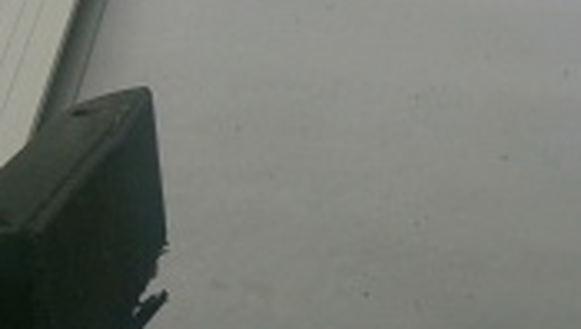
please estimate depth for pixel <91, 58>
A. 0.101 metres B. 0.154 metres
B. 0.154 metres
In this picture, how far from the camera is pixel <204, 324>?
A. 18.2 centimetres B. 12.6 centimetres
B. 12.6 centimetres
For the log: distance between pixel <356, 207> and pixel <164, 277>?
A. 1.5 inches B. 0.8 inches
A. 1.5 inches
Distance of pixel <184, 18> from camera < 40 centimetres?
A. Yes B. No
A. Yes
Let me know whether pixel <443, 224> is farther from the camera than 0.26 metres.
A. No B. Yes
A. No
